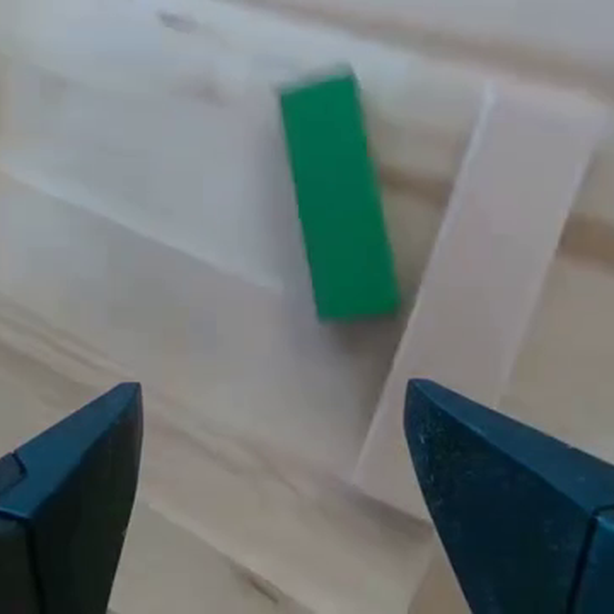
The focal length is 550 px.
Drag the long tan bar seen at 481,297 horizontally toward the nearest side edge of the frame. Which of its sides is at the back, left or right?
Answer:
left
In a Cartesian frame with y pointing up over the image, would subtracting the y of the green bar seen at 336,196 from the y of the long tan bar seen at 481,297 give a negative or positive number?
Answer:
negative
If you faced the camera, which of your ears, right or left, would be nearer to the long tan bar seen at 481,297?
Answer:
left
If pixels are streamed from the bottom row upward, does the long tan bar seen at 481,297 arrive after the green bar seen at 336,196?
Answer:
no
